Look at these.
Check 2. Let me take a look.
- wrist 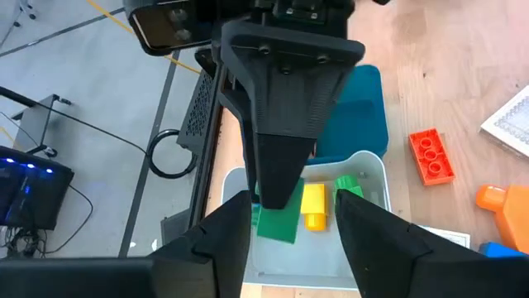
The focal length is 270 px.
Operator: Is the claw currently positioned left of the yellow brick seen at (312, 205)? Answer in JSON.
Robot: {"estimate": true}
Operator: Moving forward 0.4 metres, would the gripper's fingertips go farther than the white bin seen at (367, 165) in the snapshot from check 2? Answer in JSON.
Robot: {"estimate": true}
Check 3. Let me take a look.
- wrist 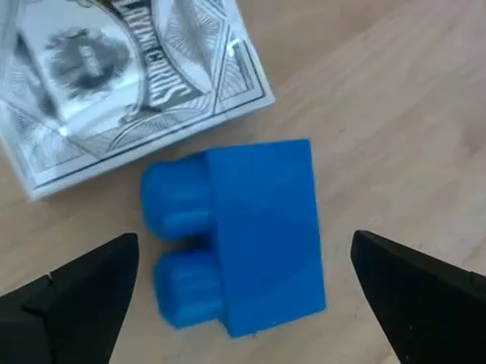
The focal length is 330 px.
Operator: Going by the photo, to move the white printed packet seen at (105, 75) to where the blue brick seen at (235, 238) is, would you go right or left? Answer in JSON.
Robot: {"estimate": "right"}
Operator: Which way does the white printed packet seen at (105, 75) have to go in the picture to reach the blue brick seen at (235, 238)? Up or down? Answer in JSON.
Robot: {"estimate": "down"}
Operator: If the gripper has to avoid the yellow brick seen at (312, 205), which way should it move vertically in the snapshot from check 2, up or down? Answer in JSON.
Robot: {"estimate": "up"}
